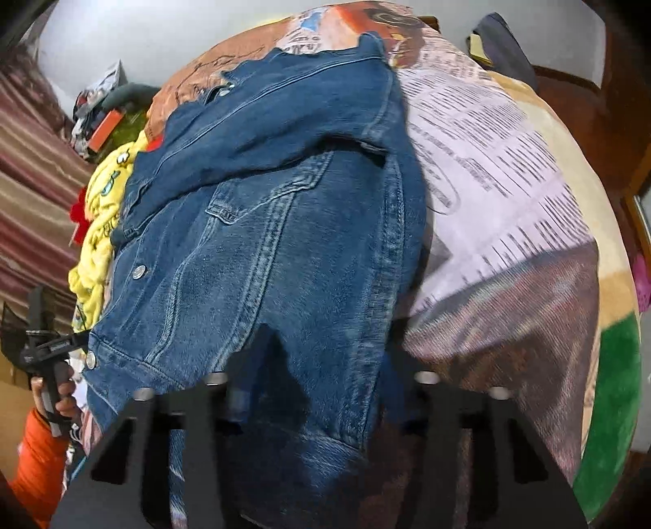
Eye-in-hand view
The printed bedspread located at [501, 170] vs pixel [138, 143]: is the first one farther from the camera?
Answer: no
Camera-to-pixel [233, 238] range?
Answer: 15.1 cm
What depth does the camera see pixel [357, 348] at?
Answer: 10.3 cm
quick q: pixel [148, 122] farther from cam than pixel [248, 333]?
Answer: yes
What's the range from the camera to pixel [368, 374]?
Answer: 9.4 cm
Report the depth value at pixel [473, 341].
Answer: 9.2 cm
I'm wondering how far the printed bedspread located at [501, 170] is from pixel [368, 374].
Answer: 14.6 cm
